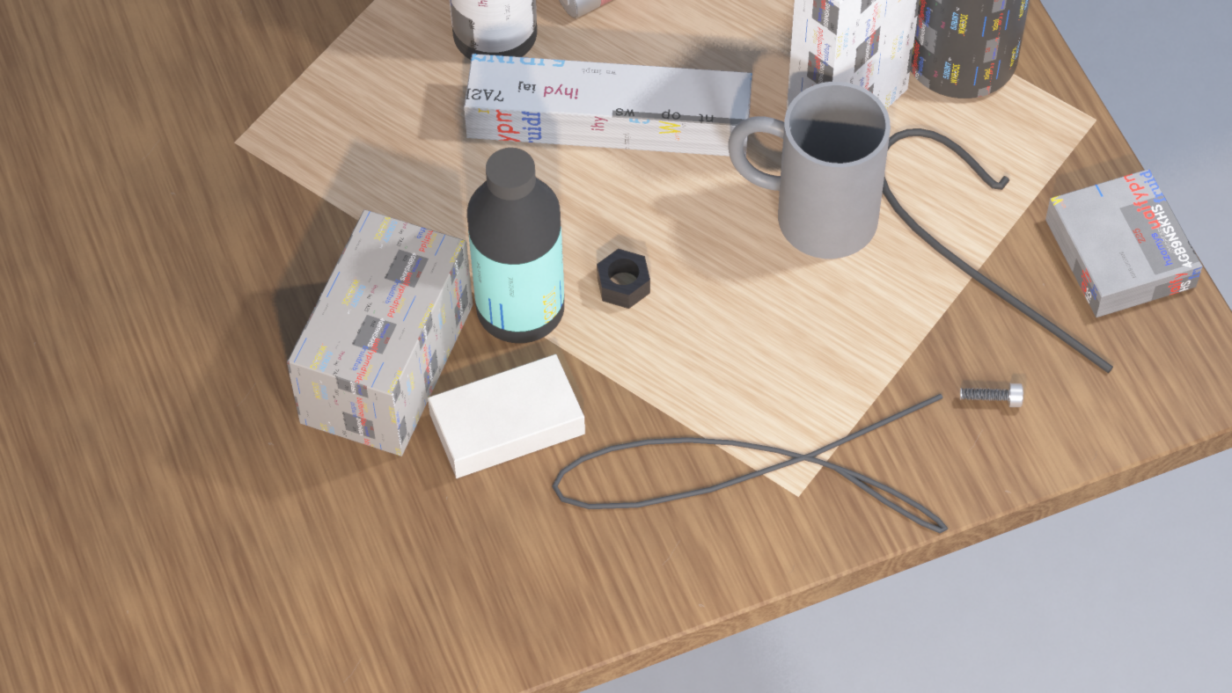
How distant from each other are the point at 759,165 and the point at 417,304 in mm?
280

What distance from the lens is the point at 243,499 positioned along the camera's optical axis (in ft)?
5.674

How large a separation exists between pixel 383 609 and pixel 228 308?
0.804ft

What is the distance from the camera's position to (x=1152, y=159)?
293.6 cm

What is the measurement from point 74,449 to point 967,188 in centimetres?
61.1

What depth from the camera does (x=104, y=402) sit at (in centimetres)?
176.7

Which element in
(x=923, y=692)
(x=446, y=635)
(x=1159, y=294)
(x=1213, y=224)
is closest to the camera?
(x=446, y=635)

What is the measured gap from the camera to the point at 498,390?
5.714 ft

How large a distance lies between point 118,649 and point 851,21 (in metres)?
0.598

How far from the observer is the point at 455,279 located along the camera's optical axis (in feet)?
5.706

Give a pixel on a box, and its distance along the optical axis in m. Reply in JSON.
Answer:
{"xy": [381, 332], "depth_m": 1.701}

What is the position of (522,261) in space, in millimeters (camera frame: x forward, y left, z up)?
(1705, 58, 52)

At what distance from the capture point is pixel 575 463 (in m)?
1.737

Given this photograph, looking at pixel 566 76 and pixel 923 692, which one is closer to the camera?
pixel 566 76

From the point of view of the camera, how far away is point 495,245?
5.557 feet

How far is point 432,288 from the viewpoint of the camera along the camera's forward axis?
171.8 cm

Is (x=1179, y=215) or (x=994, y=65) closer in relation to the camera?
(x=994, y=65)

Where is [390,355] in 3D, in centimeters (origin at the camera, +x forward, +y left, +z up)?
(169.3, 13.8, -0.6)
